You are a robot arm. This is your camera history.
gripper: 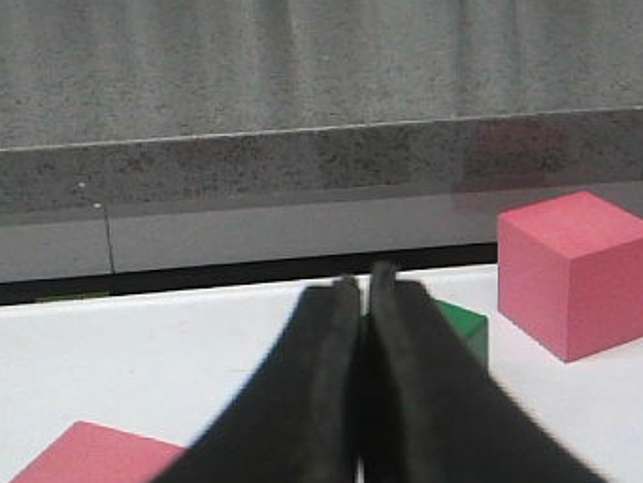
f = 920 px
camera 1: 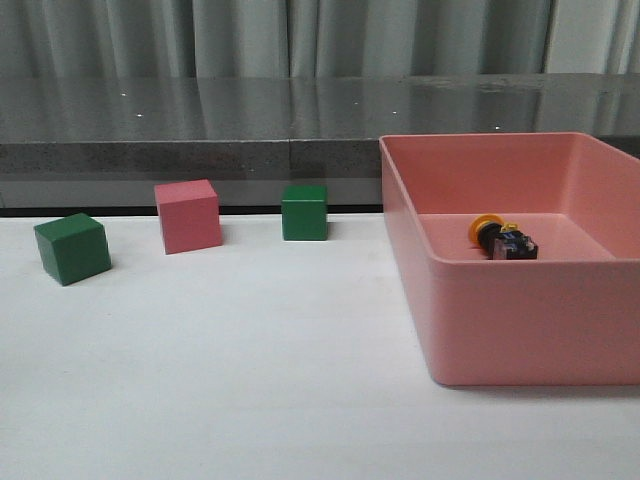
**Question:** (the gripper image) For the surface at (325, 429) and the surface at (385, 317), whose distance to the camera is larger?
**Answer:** the surface at (385, 317)

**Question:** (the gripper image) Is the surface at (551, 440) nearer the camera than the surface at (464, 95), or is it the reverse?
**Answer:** the surface at (551, 440)

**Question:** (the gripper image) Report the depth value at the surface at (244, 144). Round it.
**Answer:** 0.53 m

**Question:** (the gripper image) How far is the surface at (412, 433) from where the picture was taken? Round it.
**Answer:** 0.08 m

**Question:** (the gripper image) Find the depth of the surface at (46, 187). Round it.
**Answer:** 0.54 m

